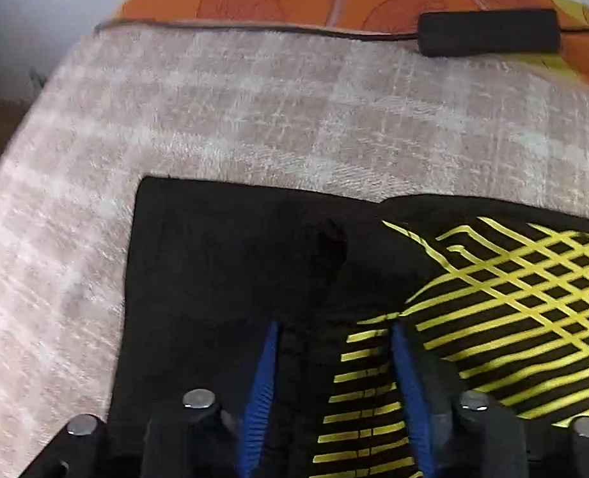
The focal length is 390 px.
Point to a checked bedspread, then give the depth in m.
(x=261, y=111), 0.209 metres
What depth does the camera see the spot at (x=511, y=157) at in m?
0.169 metres
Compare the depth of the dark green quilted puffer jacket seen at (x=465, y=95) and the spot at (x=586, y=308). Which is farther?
I can't spot any dark green quilted puffer jacket.
